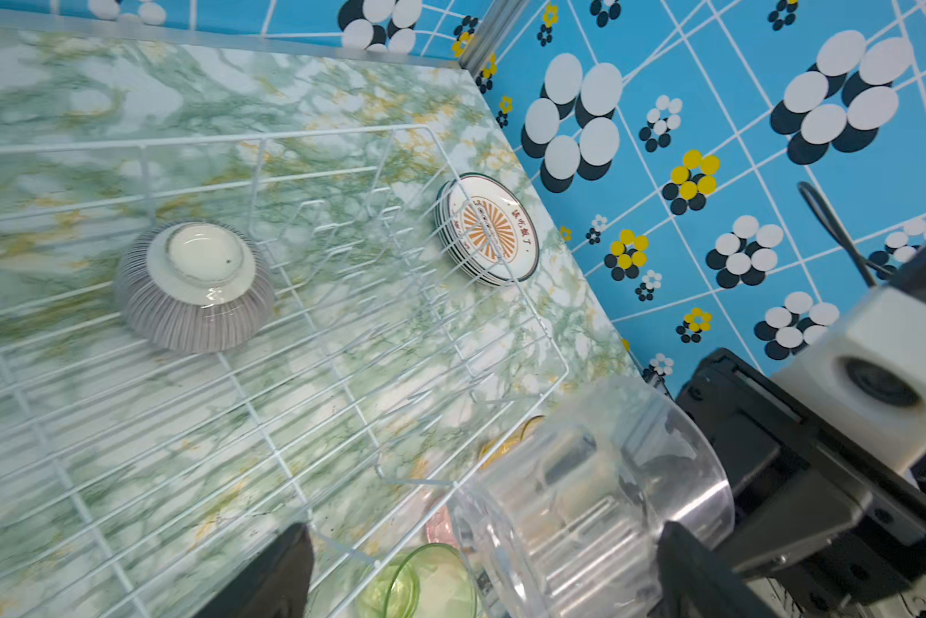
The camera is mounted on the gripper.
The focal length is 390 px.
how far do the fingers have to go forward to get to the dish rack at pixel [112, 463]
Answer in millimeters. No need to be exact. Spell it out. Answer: One hundred fifty-four millimetres
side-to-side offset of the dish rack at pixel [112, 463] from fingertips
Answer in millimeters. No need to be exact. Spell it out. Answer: Left: two hundred seventy-four millimetres
